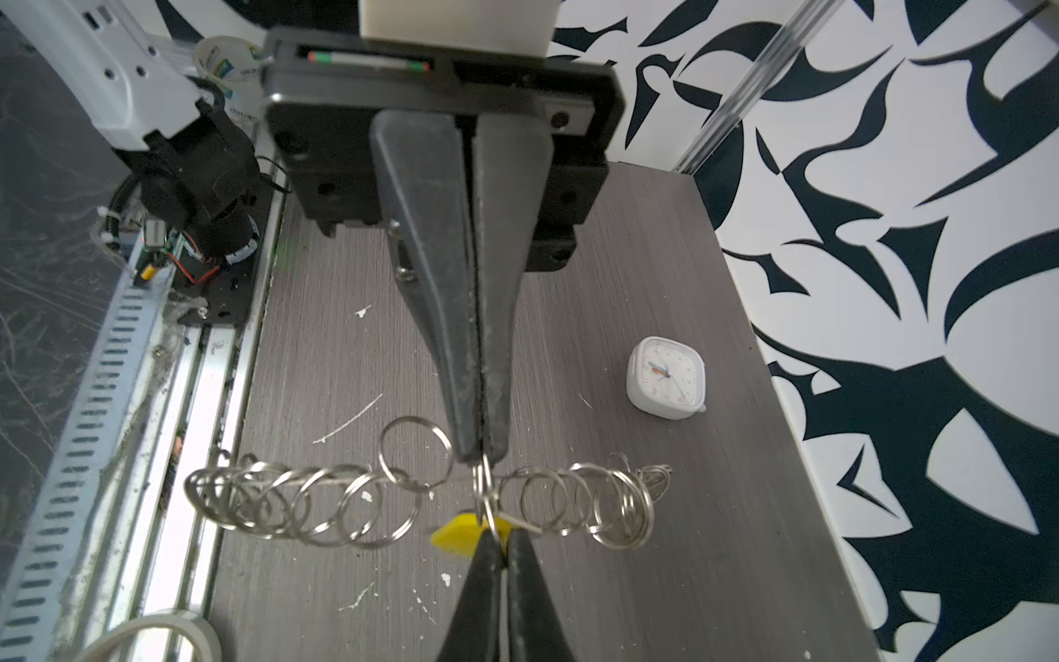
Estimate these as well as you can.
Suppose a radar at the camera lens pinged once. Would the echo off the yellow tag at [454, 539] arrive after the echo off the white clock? No
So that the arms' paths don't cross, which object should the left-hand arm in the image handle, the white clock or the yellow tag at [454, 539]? The yellow tag
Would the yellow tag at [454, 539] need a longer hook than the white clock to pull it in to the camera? No
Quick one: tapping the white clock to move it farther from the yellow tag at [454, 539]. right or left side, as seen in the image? Left
